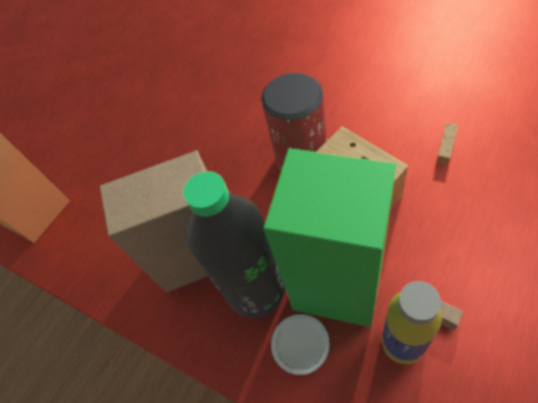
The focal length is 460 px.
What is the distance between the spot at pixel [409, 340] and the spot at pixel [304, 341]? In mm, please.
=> 127
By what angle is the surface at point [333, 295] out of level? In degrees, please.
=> 90
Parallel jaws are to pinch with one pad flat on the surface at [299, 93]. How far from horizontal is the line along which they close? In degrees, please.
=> 90
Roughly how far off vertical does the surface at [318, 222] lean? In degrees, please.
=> 90
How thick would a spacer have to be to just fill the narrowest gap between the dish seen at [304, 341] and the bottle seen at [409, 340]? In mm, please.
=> 52
